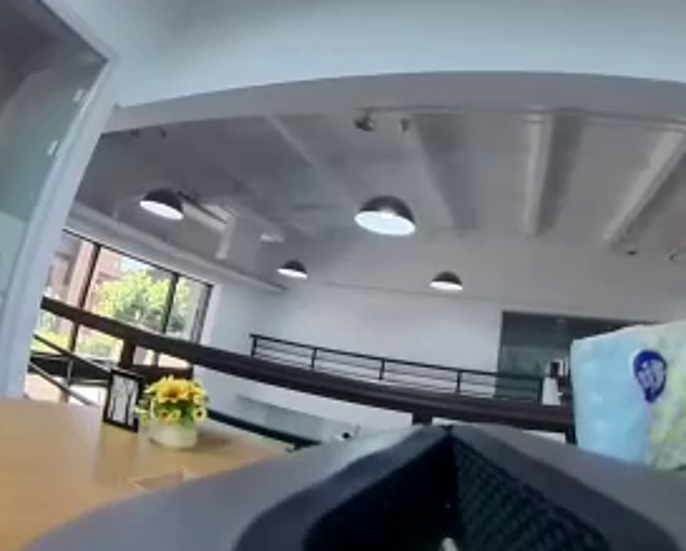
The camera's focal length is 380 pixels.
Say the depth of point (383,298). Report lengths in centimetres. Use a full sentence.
In this image, the depth of point (383,298) is roughly 662.4cm.

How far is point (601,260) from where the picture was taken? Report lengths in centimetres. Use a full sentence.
The range from the camera to point (601,260) is 550.9cm.

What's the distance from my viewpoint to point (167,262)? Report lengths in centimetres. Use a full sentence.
Measured from the camera, point (167,262) is 565.4cm away.

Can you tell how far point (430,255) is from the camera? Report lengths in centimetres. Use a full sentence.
Seen from the camera, point (430,255) lies at a depth of 648.7cm.

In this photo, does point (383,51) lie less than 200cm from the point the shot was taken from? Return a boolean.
True

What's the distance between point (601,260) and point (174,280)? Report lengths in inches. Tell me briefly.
Straight-line distance, point (601,260) to point (174,280): 287.1in.

